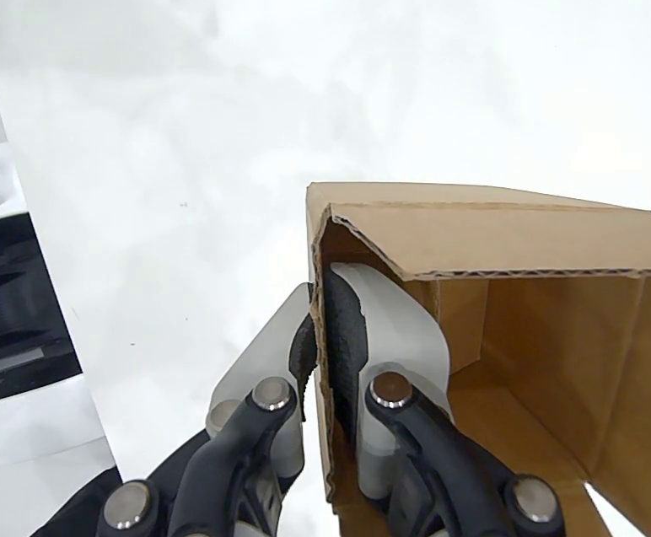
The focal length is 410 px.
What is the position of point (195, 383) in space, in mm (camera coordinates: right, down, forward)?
(-115, 100, 351)

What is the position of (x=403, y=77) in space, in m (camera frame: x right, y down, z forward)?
(0.057, -0.145, 0.313)

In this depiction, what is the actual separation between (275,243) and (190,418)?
0.172 meters

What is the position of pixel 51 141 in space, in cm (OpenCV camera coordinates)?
(-22.3, -10.2, 34.1)

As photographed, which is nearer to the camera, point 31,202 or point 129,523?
point 129,523

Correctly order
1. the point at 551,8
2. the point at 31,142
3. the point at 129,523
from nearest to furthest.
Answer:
the point at 129,523 < the point at 551,8 < the point at 31,142

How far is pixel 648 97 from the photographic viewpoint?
0.292 meters

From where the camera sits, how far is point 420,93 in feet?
1.025

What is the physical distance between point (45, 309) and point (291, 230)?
0.627 metres

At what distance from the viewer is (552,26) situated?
0.973 feet

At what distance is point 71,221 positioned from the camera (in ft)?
1.134

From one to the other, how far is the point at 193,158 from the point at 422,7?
21.2 cm

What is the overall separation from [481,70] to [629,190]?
0.496ft

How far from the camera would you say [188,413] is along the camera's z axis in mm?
354

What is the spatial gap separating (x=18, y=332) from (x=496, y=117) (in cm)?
81.7

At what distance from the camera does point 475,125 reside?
12.21 inches

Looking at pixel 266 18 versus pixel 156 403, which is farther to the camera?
pixel 156 403

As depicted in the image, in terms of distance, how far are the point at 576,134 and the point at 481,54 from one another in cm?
9.6

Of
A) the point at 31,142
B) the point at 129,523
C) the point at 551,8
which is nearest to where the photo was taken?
the point at 129,523

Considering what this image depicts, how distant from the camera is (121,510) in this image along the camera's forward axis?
0.229 ft

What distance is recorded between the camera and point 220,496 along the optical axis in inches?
2.62

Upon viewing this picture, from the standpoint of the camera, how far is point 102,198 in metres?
0.342

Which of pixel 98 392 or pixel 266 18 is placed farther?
pixel 98 392
